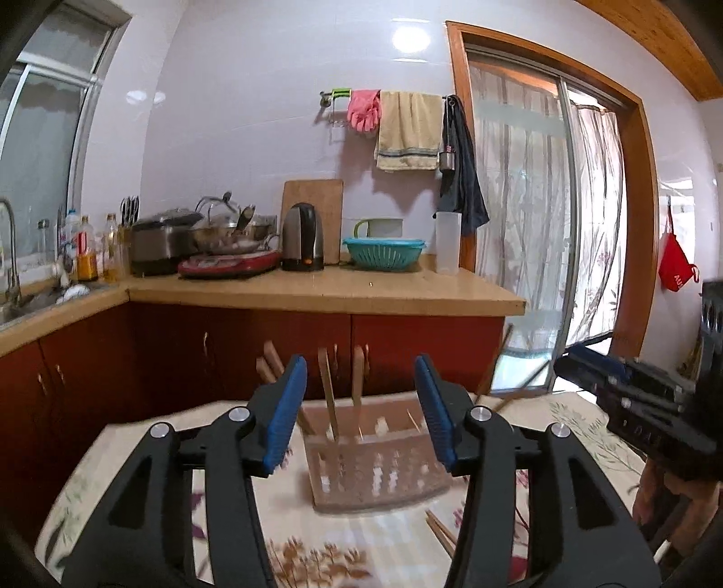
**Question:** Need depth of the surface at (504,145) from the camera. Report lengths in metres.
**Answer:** Looks like 1.218m.

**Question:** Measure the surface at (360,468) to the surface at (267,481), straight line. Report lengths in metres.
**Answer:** The distance is about 0.166m.

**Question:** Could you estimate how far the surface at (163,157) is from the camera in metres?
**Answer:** 1.099m from the camera.

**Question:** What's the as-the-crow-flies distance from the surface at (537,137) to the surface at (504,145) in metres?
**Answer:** They're about 0.249m apart.

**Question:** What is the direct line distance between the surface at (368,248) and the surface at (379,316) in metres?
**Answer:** About 0.334m apart.

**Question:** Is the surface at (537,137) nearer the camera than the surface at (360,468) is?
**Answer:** Nope

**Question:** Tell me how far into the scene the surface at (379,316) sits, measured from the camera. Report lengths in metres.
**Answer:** Maybe 0.621m.

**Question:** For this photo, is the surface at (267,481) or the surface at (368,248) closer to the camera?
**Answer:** It's the surface at (267,481).

